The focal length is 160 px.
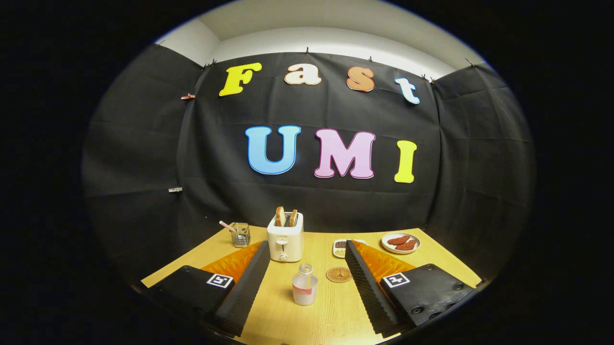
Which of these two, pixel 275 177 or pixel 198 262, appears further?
pixel 275 177

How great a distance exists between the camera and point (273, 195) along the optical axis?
2.808 ft

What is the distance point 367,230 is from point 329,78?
1153mm

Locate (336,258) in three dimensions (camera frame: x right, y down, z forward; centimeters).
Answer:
(10.0, 35.5, 53.1)

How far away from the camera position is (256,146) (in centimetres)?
82.8

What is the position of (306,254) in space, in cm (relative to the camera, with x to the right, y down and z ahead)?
(-1.6, 35.3, 57.3)

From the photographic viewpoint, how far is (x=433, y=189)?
915 millimetres

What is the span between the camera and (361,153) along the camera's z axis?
0.86m

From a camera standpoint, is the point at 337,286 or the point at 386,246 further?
the point at 386,246

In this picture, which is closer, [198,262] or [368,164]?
[198,262]

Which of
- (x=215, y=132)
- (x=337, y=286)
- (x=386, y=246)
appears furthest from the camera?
(x=215, y=132)

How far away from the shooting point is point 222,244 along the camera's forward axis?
583 millimetres

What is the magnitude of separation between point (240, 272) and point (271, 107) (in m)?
0.94

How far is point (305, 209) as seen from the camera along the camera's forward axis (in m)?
0.87

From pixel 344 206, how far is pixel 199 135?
103.8 cm

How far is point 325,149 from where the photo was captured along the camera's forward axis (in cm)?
85.2

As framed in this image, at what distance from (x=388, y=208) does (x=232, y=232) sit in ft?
2.93

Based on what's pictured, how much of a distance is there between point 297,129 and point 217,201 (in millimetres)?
692

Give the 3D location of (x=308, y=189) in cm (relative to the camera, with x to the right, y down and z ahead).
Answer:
(-1.1, 6.8, 86.5)

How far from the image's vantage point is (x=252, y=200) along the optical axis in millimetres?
843

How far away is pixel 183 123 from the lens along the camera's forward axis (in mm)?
725

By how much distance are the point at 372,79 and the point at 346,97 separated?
31.8 cm

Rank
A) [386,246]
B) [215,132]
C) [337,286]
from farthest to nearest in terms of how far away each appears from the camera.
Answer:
[215,132], [386,246], [337,286]
